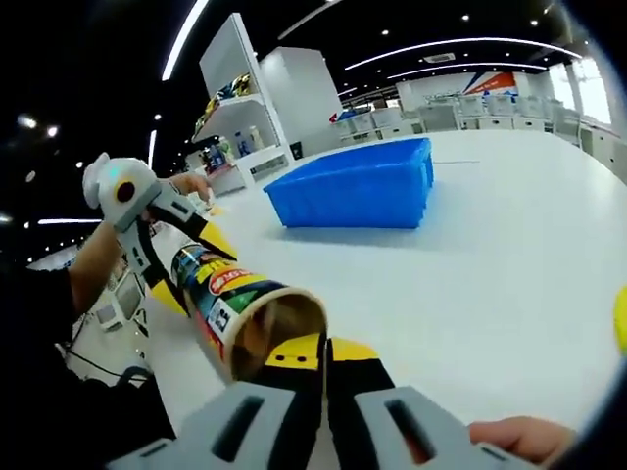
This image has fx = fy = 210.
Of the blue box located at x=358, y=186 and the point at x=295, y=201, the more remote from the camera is the point at x=295, y=201.
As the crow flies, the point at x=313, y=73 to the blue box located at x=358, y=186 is 359 cm.
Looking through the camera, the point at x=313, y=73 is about 265 cm away.
